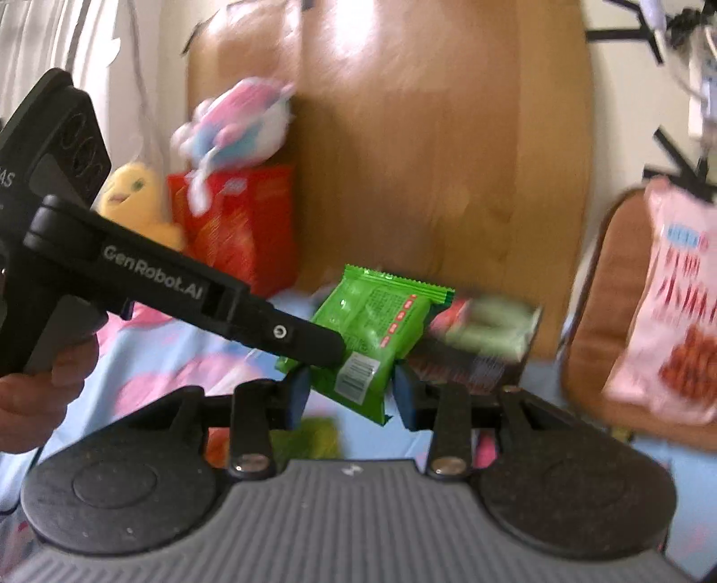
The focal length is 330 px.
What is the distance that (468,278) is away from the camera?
418 millimetres

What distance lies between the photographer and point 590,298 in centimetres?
32.7

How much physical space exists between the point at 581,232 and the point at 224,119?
0.461 m

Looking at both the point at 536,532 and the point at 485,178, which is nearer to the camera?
the point at 536,532

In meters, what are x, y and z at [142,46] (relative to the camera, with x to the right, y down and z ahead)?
(-0.515, -0.600, 0.546)

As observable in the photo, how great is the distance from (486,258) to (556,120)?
19.3 centimetres

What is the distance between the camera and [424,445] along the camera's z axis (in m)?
0.237

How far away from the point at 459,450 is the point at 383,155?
40.8 cm

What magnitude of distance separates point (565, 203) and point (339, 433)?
33.3cm

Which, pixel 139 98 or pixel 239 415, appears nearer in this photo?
pixel 239 415

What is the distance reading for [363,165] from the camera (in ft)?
1.422

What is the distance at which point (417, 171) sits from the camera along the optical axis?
1.298 feet

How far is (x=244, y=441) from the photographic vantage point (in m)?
0.063

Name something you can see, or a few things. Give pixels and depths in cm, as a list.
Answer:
- glossy wooden headboard [426,135]: 37.1 cm

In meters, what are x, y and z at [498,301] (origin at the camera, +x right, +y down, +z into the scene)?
(0.155, 0.014, 0.325)

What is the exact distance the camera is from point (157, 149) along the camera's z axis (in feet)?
2.244

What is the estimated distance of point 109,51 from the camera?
489mm

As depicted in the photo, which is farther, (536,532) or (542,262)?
(542,262)
